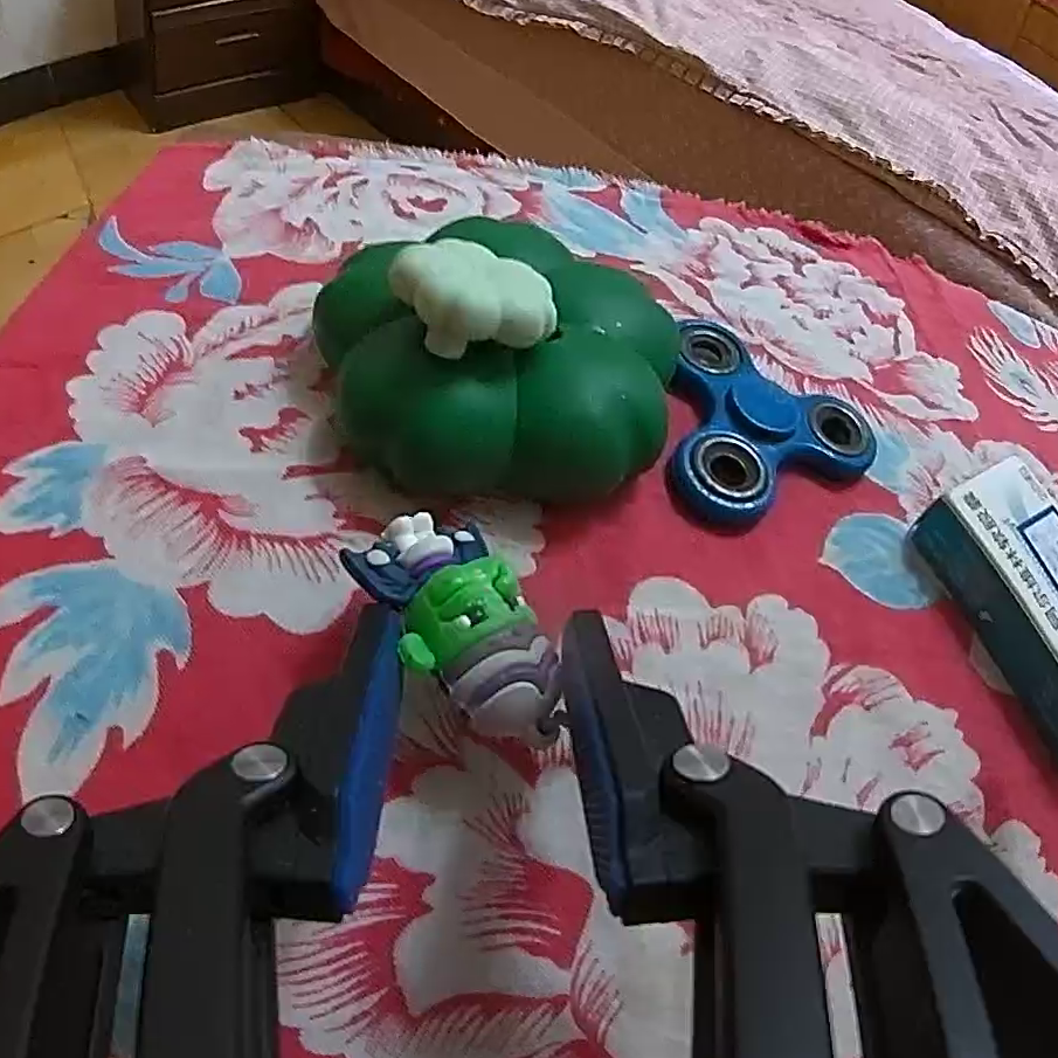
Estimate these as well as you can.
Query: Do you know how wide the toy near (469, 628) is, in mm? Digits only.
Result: 22
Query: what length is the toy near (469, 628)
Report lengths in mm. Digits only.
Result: 48
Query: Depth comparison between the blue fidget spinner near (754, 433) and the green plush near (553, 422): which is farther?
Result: blue fidget spinner
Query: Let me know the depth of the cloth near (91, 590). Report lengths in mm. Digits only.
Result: 136
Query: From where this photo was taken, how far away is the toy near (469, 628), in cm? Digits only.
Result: 11.6
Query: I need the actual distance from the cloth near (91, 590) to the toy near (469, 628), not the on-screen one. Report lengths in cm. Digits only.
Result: 8.5
